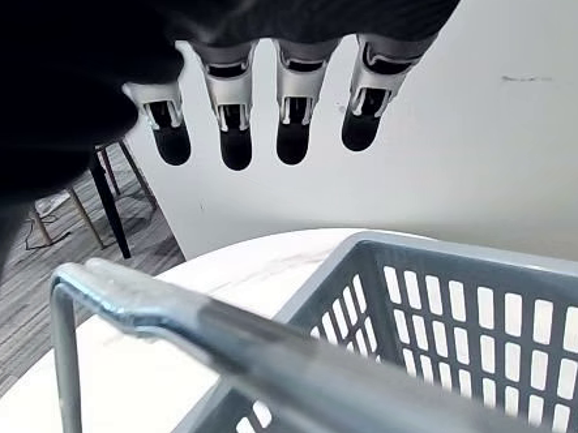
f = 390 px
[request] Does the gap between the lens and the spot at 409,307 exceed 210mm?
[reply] Yes.
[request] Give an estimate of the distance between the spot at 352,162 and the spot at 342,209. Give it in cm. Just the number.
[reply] 9.4
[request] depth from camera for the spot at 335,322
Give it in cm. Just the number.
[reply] 29.2
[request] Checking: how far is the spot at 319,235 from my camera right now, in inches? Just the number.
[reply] 27.9
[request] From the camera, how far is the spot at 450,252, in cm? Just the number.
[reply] 26.4
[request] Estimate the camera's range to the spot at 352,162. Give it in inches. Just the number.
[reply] 23.4
